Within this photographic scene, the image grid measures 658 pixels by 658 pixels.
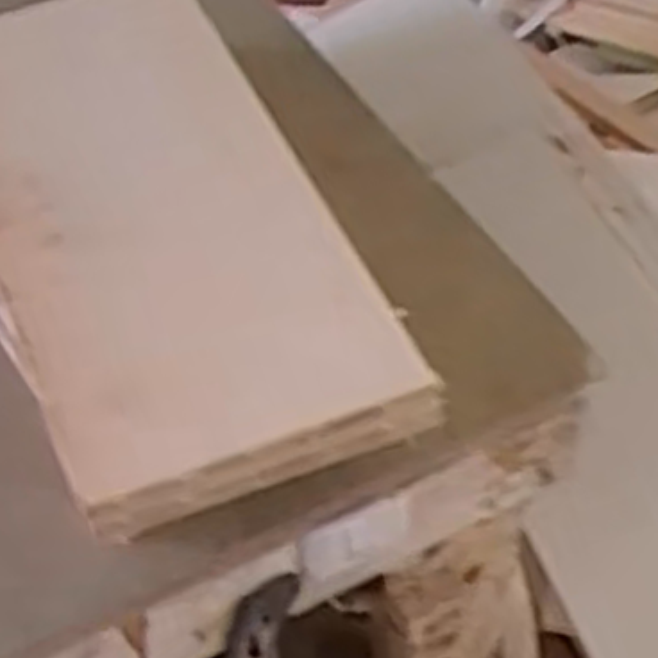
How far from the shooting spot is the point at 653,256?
4.870 feet

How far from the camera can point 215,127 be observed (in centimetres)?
96.1

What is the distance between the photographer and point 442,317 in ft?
3.224

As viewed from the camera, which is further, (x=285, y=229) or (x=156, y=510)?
(x=285, y=229)

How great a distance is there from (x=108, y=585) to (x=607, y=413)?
2.554 ft

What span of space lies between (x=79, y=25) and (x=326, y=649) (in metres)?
0.584

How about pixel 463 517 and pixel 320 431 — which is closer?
pixel 320 431

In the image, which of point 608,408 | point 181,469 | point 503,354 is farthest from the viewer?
point 608,408

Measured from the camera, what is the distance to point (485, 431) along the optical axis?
888 millimetres

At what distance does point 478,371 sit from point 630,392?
1.799 feet

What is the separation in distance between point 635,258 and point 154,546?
832mm

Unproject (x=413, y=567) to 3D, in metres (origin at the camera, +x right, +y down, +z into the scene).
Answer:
(0.062, 0.174, 0.983)

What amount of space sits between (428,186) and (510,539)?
292 millimetres

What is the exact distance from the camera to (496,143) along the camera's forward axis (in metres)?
1.517

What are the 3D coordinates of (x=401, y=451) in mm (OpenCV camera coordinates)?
(45, 76, 836)

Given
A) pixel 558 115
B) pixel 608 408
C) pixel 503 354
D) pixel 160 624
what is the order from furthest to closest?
pixel 558 115 > pixel 608 408 > pixel 503 354 > pixel 160 624

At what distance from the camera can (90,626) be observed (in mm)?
799

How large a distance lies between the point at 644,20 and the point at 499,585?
1213mm

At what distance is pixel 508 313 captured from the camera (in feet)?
3.149

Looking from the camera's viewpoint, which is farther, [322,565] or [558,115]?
[558,115]

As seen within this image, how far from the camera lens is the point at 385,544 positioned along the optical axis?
92.7 cm

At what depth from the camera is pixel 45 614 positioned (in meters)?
0.793

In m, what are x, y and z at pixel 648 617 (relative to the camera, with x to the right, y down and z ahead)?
(0.327, 0.296, 1.386)
